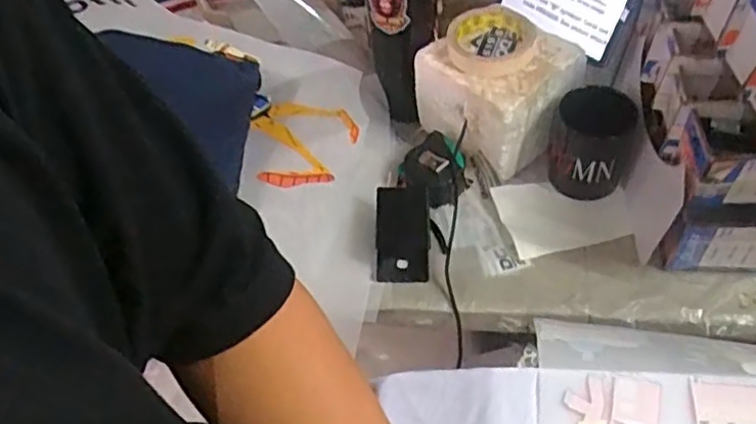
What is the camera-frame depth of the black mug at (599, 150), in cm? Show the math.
Opposite edges: (593, 85), (593, 200)
Physical size parallel to the image plane: about 12.5 cm
Size in pixels = 200 - 85 = 115 px
Focal length: about 650 px
Distance from the camera = focal length * physical size / size in pixels = 650 * 12.5 / 115 = 70.7 cm
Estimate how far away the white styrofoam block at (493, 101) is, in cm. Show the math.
Opposite edges: (415, 57), (548, 136)
Physical size parallel to the image plane: about 18.0 cm
Size in pixels = sqrt((548 - 415)^2 + (136 - 57)^2) = 155 px
Distance from the camera = focal length * physical size / size in pixels = 650 * 18.0 / 155 = 75.5 cm
